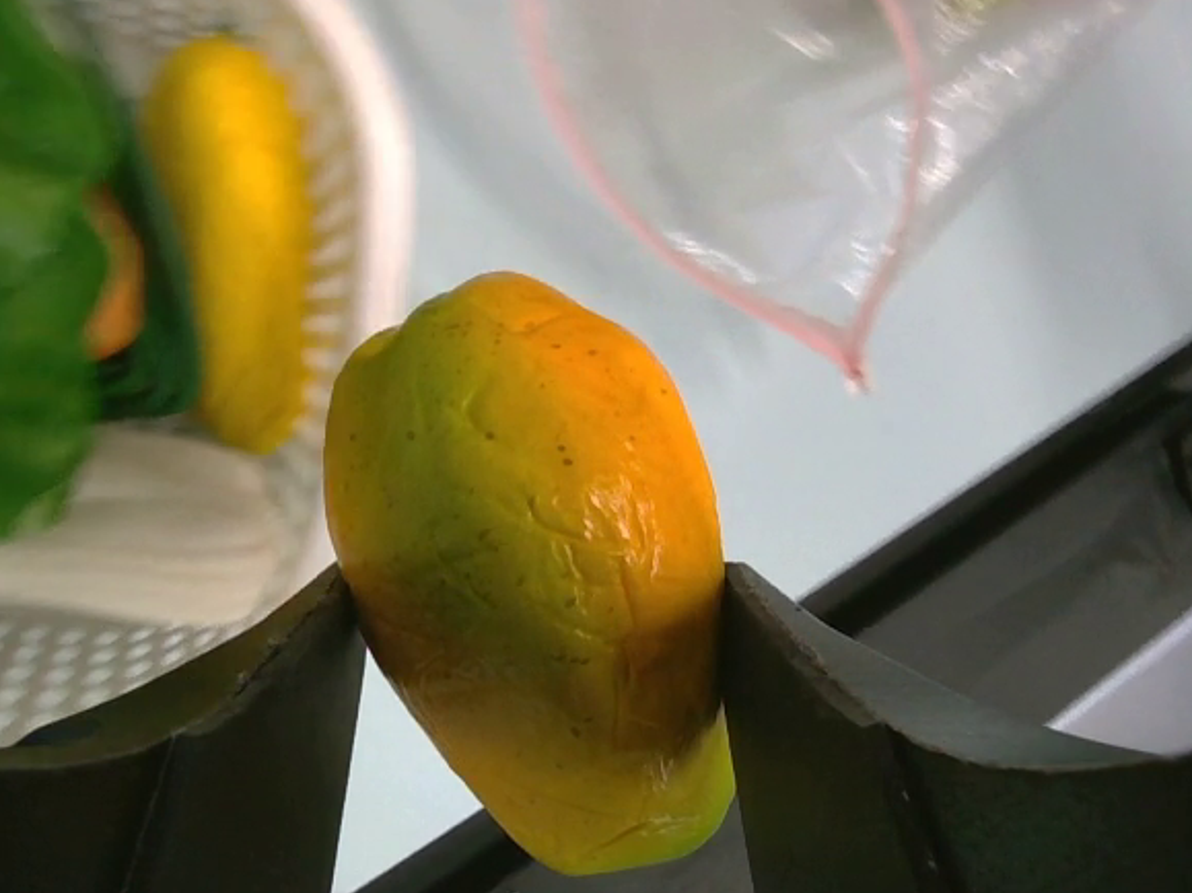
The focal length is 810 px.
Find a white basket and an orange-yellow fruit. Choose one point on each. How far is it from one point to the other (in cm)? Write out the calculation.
White basket: pixel (379, 182), depth ≈ 21.6 cm
Orange-yellow fruit: pixel (507, 439), depth ≈ 11.2 cm
Difference across the image ≈ 8.3 cm
Depth difference = 21.6 − 11.2 = 10.4 cm
Total distance = √(difference across the image² + depth difference²) = √(8.3² + 10.4²) = 13.3 cm
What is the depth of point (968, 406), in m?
0.396
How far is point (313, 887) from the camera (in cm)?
10.7
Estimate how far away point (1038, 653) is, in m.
0.431
